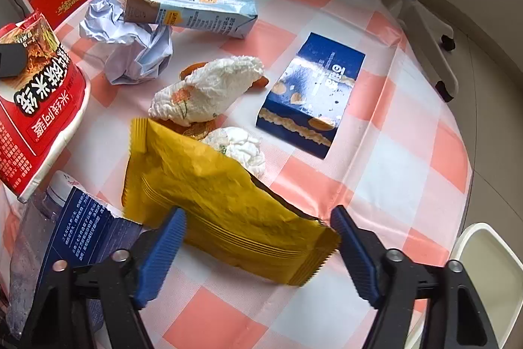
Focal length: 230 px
To put the yellow snack bag at (218, 202) at the milk carton at (199, 5), which way in the frame must it move? Answer with up or down.
up
Quick one: is the flat blue box at (312, 93) farther from the lens than the yellow snack bag at (218, 202), or closer?
farther
Hey, can you tell me whether the yellow snack bag at (218, 202) is closer to the camera or farther from it than the milk carton at (199, 5)?
closer
So the gripper opens to 2 cm. Is the flat blue box at (312, 93) too wide for it? Reply YES or NO.
YES
is the milk carton at (199, 5) left or right of the flat blue box at (312, 93) in this picture?
left
